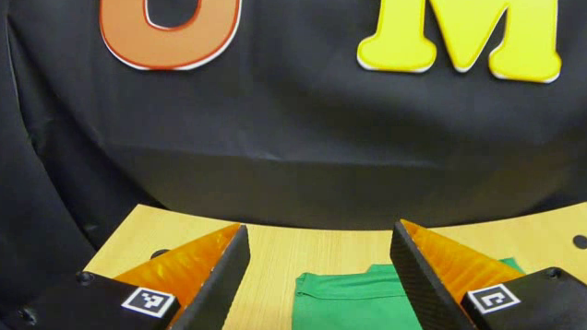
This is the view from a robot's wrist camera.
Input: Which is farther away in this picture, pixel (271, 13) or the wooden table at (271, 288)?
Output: wooden table at (271, 288)
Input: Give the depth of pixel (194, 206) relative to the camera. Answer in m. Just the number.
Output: 0.566
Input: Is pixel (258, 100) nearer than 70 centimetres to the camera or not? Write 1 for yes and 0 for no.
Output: 1
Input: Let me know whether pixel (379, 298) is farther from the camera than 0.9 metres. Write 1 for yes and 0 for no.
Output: 0
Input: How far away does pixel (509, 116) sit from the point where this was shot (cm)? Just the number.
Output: 37.9
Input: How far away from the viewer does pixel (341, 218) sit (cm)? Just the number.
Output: 53.3
